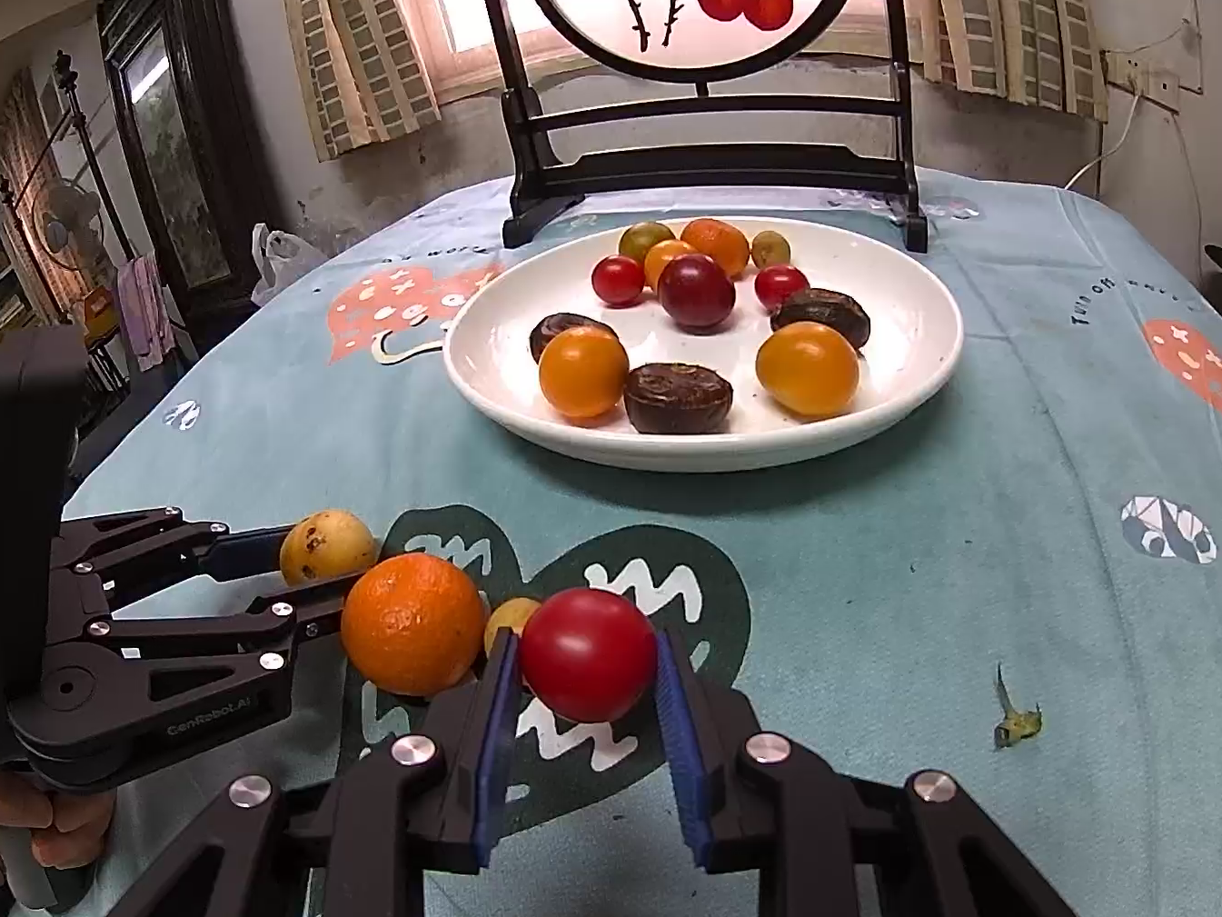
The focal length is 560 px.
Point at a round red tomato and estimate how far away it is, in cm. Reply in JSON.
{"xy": [587, 649], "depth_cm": 11.0}
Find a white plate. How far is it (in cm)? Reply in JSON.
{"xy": [915, 345], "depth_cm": 22.6}
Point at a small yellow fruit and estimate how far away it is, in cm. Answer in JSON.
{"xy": [329, 543], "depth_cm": 18.8}
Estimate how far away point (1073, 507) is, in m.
0.15
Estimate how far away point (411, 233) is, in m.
0.55
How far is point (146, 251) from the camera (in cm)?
135.3
